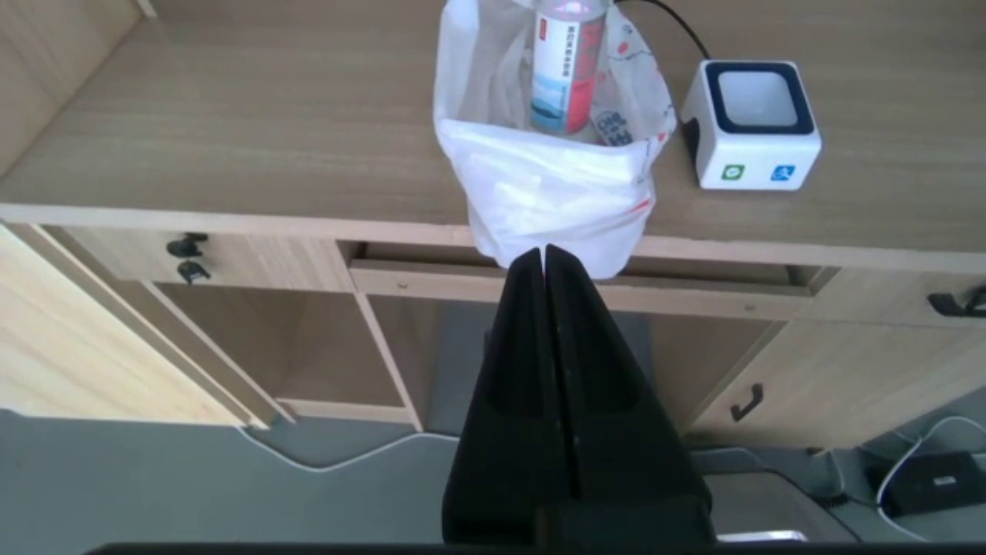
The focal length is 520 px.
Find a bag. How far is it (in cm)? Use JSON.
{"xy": [538, 170], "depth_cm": 37.3}
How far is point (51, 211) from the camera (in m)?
0.485
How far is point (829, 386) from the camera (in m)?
0.722
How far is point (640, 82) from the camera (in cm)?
45.9
